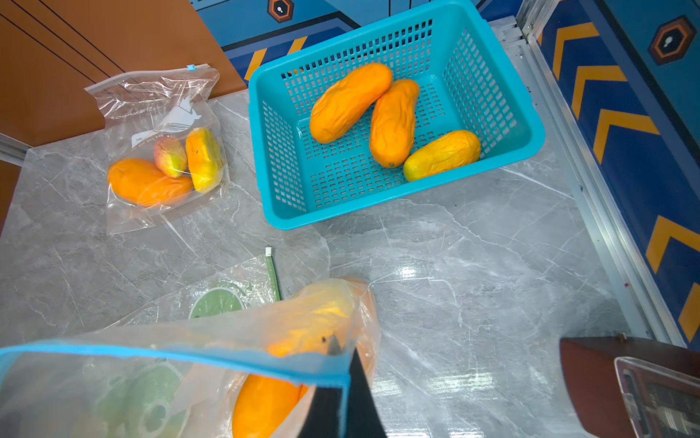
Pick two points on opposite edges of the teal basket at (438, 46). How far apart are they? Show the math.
Actual size ~ 35.6 cm
Edges: (253, 149), (514, 69)
Size in the image = sqrt((514 - 253)**2 + (149 - 69)**2) = 273 px
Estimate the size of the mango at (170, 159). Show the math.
Actual size ~ 7.6 cm
Edges: (167, 135), (173, 177)
Size in the image = sqrt((173 - 167)**2 + (177 - 135)**2) = 42 px
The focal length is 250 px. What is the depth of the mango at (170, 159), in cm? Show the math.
Depth = focal length * actual size / size in the image = 250 * 7.6 / 42 = 45.2 cm
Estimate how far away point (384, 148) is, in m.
0.365
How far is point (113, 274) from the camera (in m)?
0.459
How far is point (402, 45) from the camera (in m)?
0.398
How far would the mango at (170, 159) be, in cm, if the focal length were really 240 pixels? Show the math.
Depth = focal length * actual size / size in the image = 240 * 7.6 / 42 = 43.4 cm
